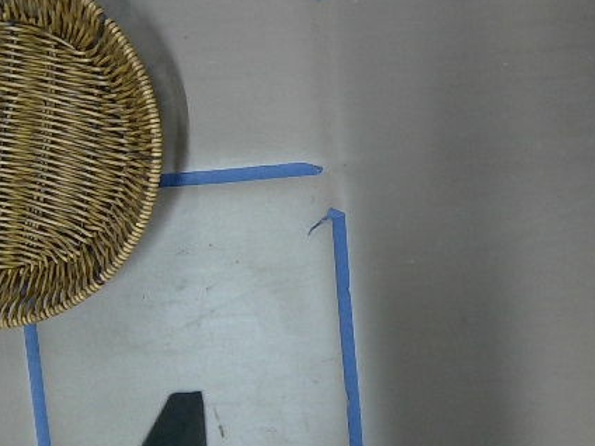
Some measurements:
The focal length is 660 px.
Work out how far pixel (x=138, y=166) is from pixel (x=482, y=389). [centimetres] Round it. Spell it out. thirty centimetres
Is pixel (x=348, y=276) at less than 20 centimetres from the camera? Return a boolean. false
camera to pixel (x=25, y=100) distance pls
[centimetres] Round it. Spell it out. forty-eight centimetres
Pixel (x=138, y=166): more than 100 centimetres from the lens or not? Return a boolean. false
Between pixel (x=306, y=156) and pixel (x=560, y=6), what's the distance? [centimetres] Round it. Spell it out. twenty-one centimetres
Now find how far pixel (x=348, y=276) is from pixel (x=25, y=100). [centimetres] Round it. Spell it out. twenty-six centimetres
What's the distance to pixel (x=560, y=6) from the camera position? [centimetres] Round it. Spell it out. forty-four centimetres
